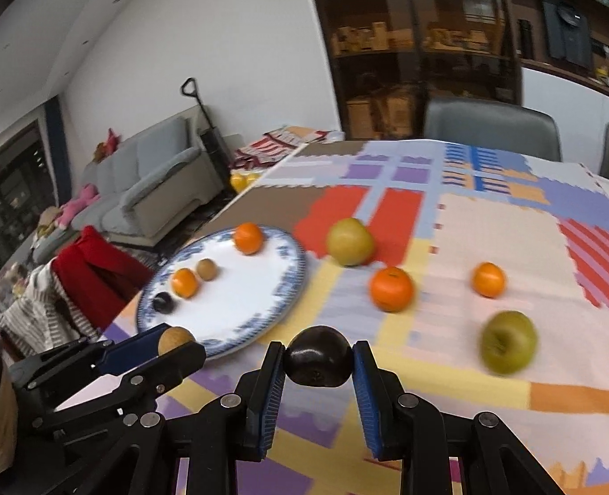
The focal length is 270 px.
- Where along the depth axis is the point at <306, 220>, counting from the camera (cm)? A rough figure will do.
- 39 centimetres
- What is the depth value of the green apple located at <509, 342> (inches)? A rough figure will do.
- 5 inches
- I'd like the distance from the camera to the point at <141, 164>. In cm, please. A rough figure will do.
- 220 centimetres
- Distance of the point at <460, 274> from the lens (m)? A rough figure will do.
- 0.24 metres
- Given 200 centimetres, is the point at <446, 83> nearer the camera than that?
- Yes
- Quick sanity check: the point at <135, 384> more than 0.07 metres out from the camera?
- Yes
